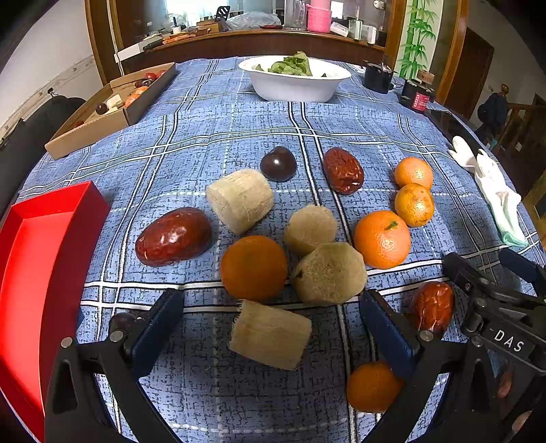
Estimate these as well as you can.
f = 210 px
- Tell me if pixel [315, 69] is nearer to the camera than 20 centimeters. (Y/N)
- N
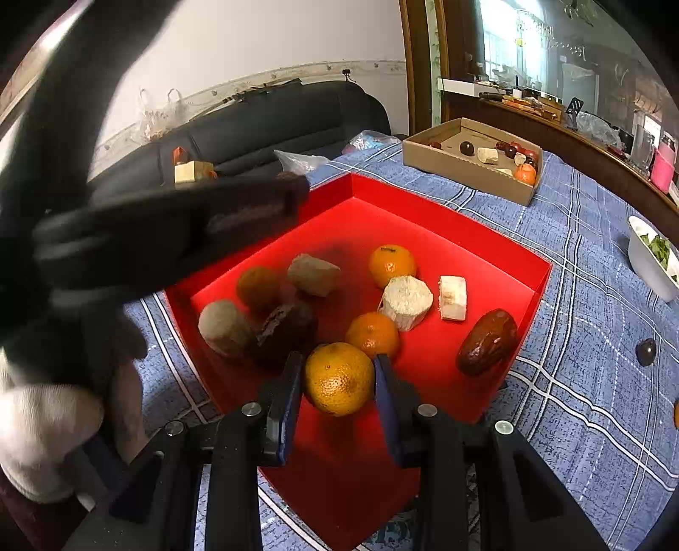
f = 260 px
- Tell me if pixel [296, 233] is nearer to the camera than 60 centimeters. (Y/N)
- Y
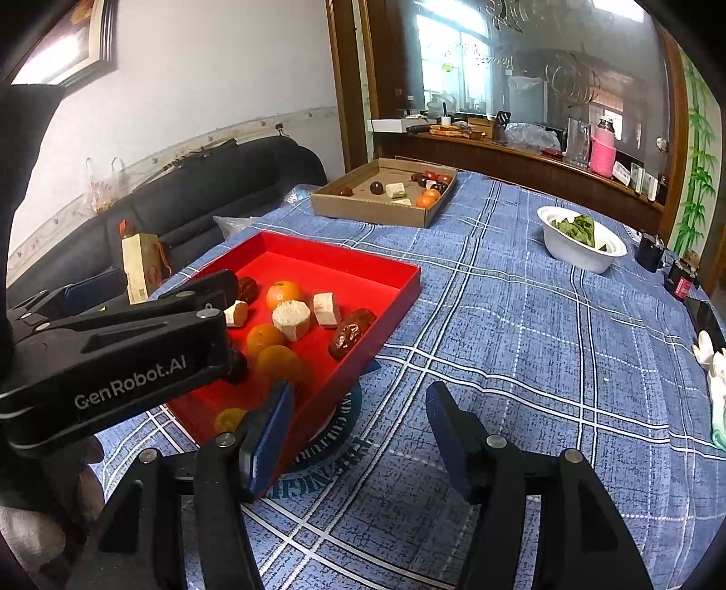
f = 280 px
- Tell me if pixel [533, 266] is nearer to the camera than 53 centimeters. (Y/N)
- Y
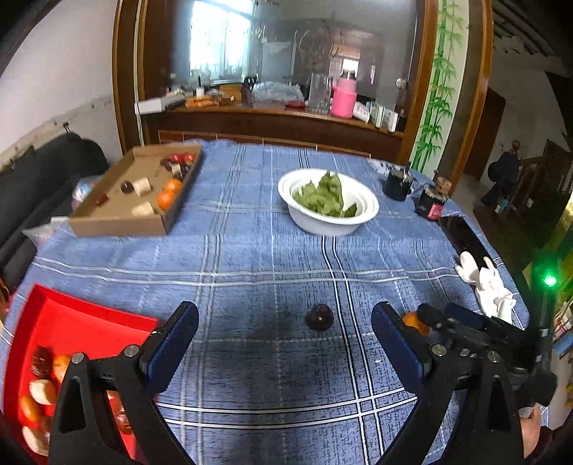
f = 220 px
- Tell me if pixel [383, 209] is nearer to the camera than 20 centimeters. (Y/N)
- N
